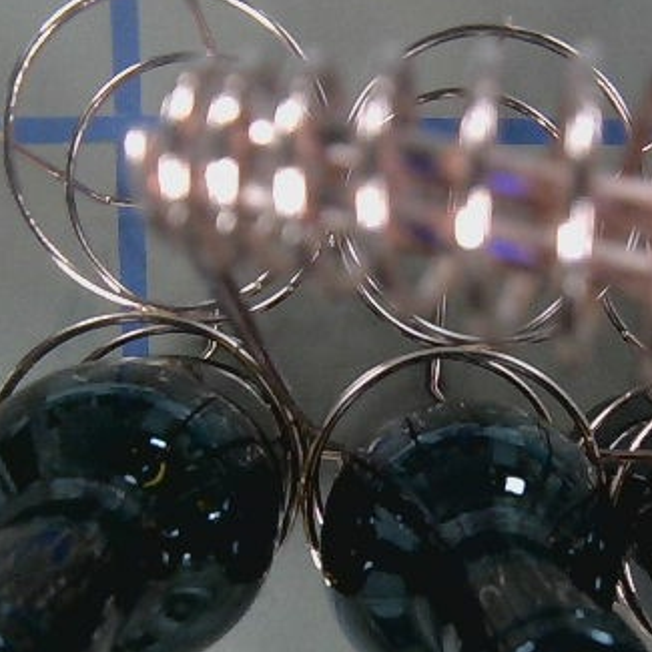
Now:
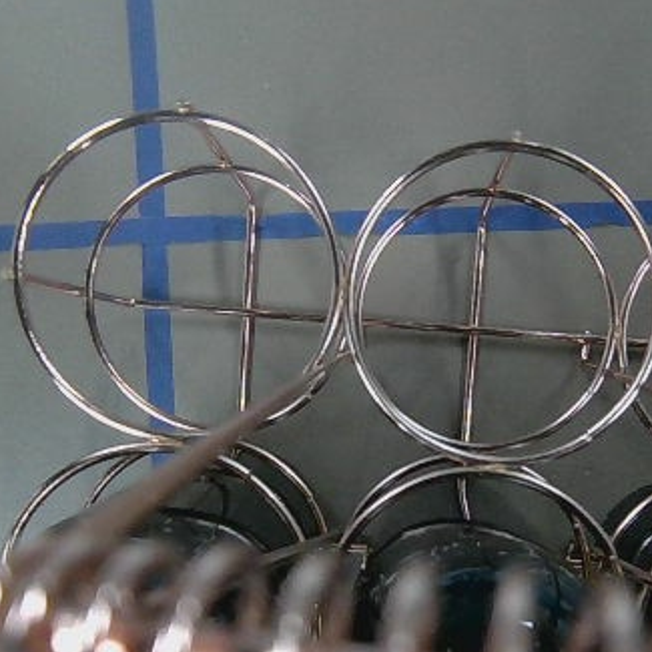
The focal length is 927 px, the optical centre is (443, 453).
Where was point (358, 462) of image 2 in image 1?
[332, 368]
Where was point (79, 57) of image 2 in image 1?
out of view
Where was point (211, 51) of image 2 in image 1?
out of view
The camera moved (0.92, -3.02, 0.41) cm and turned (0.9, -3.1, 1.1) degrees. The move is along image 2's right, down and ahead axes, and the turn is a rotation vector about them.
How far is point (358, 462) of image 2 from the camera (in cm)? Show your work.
Match in image 1: (332, 368)
Lens distortion: small
With the camera's turn undone = (332, 368) rotated by (-0.9, 3.1, -1.1) degrees = (381, 385)
Shift in y = 385 - 462 = -77 px
Pixels from centre = 385 - 453 = -68 px
Depth = (focal length · move down - pixels from centre · move ahead) / shift = (927 · (-3.02) - (-68) · 0.41) / (-77) = (-2799.54 - (-27.88)) / (-77) = -2771.66 / (-77) = 36.0 cm
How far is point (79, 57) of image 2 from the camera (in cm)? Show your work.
Match in image 1: out of view, so can't triangulate
Depth by eye ≈ 34.8 cm
